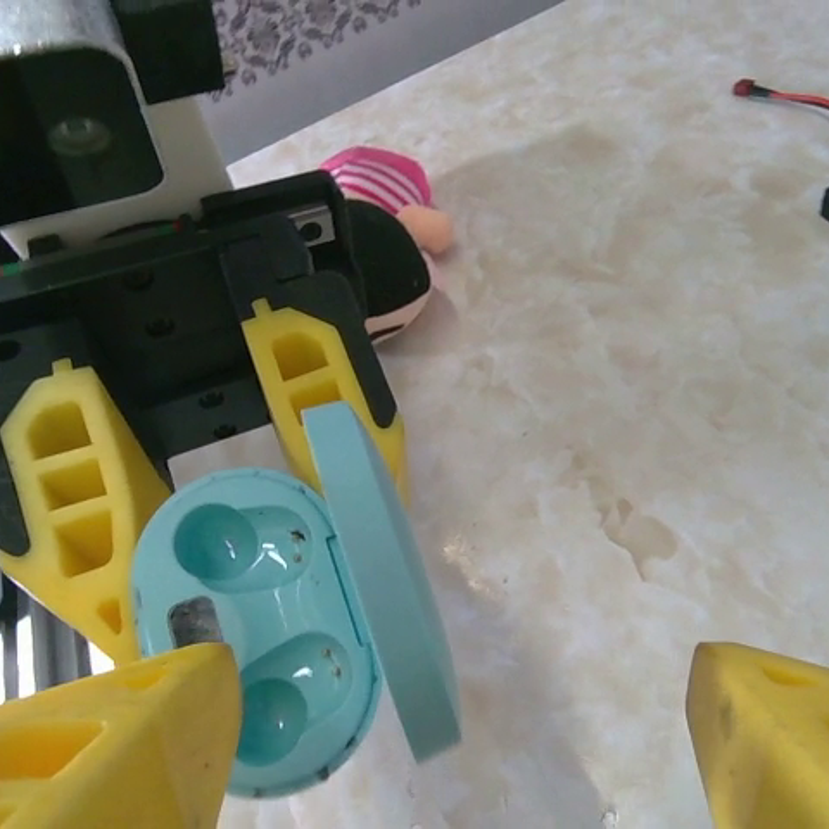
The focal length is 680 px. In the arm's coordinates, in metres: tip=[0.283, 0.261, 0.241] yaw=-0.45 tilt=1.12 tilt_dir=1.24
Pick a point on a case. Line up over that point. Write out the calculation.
Case: at (253, 638)
Going straight down, the gripper lands at: (467, 682)
Offset right in the picture ≈ -0.042 m
Offset up in the picture ≈ 0.014 m
Picture right, in the arm's axes = (cos(yaw), sin(yaw)) = (cos(-0.45), sin(-0.45)) = (0.900, -0.435)
Picture up, in the arm's axes = (-sin(yaw), cos(yaw)) = (0.435, 0.900)
Move = offset right × picture right + offset up × picture up = -0.042 × (0.900, -0.435) + 0.014 × (0.435, 0.900) = (-0.032, 0.031) m
New position = tip + move = (0.283, 0.261) + (-0.032, 0.031) = (0.251, 0.292) m
Length of the move = √((-0.032)² + 0.031²) = 0.045 m
Lined up before moving (within 0.02 m)? 0.045 ≥ 0.02, so no
